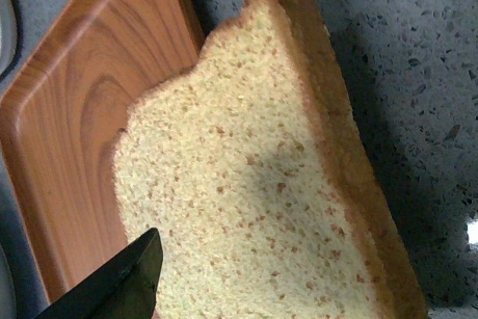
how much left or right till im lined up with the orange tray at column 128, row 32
8.8 centimetres to the left
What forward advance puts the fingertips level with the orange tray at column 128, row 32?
12.9 centimetres
